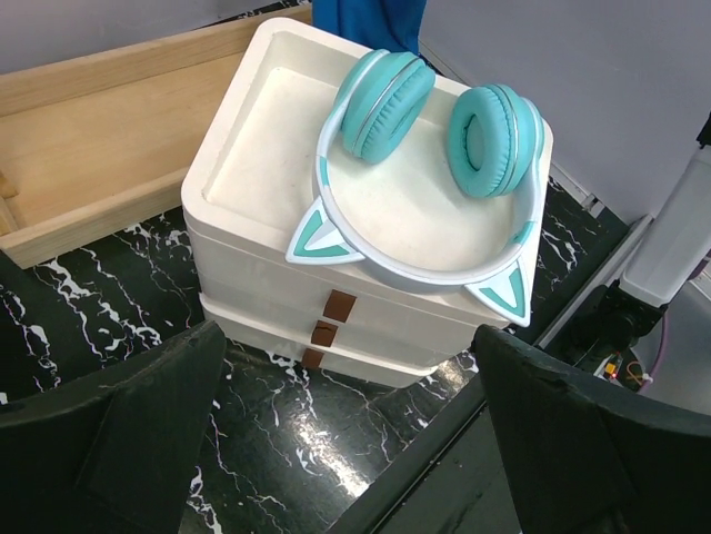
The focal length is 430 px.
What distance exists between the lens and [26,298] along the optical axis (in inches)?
19.01

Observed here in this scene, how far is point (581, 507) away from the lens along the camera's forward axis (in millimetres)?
80

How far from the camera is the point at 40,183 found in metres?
0.537

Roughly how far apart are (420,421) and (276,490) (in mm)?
185

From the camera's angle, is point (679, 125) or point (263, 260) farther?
point (679, 125)

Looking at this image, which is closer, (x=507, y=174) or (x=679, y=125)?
(x=507, y=174)

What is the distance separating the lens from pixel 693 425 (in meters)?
0.063

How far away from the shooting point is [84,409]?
71 millimetres

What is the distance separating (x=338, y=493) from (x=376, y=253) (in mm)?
320

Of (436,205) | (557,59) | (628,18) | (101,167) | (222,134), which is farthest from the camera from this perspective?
(557,59)

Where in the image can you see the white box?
(333, 189)

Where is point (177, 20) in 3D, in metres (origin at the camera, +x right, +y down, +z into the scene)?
(-0.289, -0.402, 0.689)

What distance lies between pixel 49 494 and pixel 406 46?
2.151ft

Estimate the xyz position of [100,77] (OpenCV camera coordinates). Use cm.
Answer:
(-36.0, -27.1, 60.0)

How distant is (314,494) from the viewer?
1.538ft

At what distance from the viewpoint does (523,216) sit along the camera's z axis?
333 millimetres

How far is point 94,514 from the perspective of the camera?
0.076 m

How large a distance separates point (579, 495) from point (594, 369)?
610 millimetres
